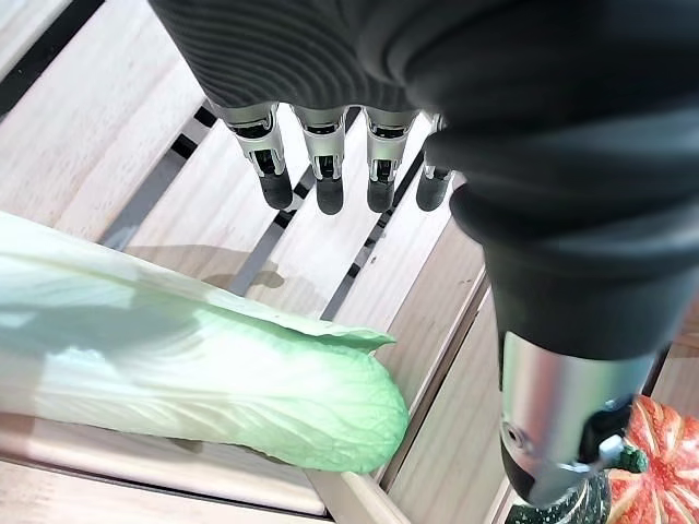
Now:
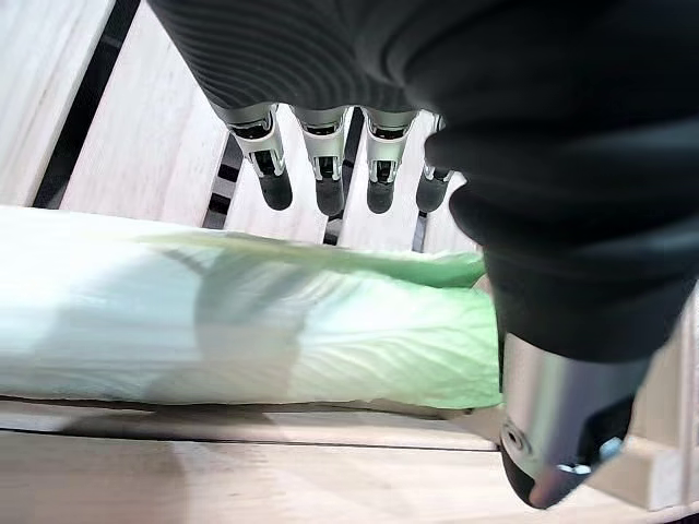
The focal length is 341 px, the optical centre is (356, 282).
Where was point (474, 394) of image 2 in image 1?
[322, 460]
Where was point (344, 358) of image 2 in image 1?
[183, 413]
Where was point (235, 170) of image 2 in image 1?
[167, 178]
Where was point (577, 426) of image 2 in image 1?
on the gripper
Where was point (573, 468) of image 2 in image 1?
on the gripper
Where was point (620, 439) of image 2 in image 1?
on the gripper
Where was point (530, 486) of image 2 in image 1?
on the gripper
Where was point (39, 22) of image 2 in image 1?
out of view
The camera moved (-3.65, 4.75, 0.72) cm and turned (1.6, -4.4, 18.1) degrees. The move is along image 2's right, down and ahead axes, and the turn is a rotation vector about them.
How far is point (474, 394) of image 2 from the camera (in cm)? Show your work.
In image 1: (322, 460)
Lens distortion: small
Without the rotation = (322, 460) rotated by (-1.6, 4.4, -18.1) degrees = (407, 470)
Shift in y = 470 - 394 = 76 px
Pixels from centre = 470 - 282 = 188 px
Depth = (focal length · move down - pixels from centre · move ahead) / shift = (341 · 4.75 - 188 · 0.72) / 76 = (1619.75 - 135.36) / 76 = 1484.39 / 76 = 19.5 cm
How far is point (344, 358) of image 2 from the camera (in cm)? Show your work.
In image 1: (183, 413)
Lens distortion: small
Without the rotation = (183, 413) rotated by (-1.6, 4.4, -18.1) degrees = (261, 462)
Shift in y = 462 - 358 = 104 px
Pixels from centre = 462 - 282 = 180 px
Depth = (focal length · move down - pixels from centre · move ahead) / shift = (341 · 4.75 - 180 · 0.72) / 104 = (1619.75 - 129.6) / 104 = 1490.15 / 104 = 14.3 cm
